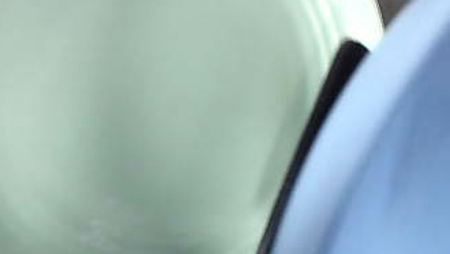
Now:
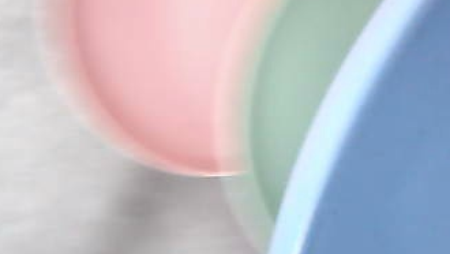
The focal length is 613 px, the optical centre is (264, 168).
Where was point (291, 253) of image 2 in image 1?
moved
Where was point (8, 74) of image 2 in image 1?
out of view
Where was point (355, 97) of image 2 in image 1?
moved
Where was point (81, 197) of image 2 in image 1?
out of view
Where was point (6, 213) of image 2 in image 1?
out of view
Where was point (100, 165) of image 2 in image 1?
out of view
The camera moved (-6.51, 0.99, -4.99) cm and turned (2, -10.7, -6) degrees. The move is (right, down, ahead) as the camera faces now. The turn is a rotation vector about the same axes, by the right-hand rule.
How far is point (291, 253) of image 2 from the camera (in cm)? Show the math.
Match in image 1: it moved, so can't triangulate
Depth by eye ≈ 9.3 cm
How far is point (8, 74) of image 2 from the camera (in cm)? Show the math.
Match in image 1: out of view, so can't triangulate
Depth by eye ≈ 73.1 cm
